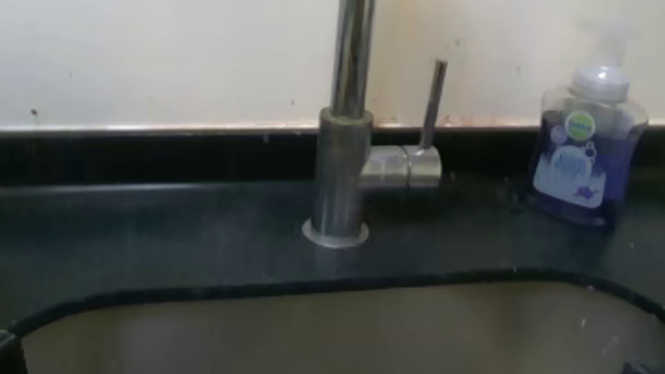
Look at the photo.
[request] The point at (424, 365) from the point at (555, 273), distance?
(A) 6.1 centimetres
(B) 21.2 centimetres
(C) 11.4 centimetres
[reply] C
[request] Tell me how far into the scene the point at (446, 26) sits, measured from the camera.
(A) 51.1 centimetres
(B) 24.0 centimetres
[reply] A
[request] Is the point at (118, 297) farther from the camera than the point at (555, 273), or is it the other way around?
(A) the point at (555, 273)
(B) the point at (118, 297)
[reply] A
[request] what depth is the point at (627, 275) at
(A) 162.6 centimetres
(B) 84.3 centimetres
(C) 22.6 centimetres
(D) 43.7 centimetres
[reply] D
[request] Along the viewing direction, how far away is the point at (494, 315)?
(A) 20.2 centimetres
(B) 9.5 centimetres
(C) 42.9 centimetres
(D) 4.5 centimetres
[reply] C
